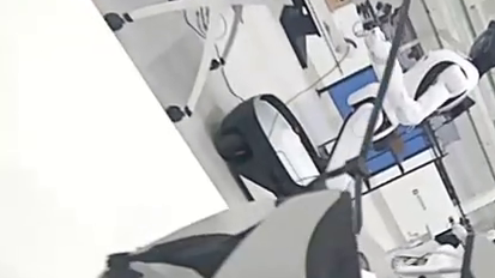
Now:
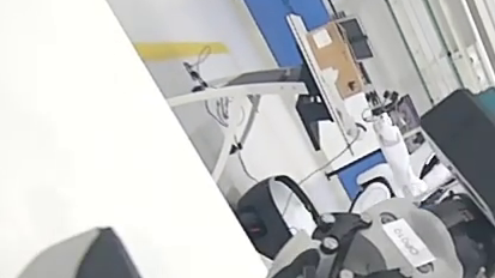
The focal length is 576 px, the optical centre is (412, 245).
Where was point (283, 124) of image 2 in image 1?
[269, 36]
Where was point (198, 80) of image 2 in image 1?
out of view
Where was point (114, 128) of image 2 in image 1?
[23, 64]
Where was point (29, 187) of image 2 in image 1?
out of view
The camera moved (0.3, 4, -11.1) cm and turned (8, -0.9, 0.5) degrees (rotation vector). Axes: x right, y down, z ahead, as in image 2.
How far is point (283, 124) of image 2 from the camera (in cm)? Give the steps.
In image 1: (269, 36)
Lens distortion: small
Corrected for the turn = (269, 36) rotated by (-8, 0.9, -0.5) degrees = (283, 125)
Disparity in y = 125 − 124 = 1 px, too small to triangulate
Estimated depth ≈ 455.8 cm
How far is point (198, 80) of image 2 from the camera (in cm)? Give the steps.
In image 1: out of view, so can't triangulate
Estimated depth ≈ 329.6 cm
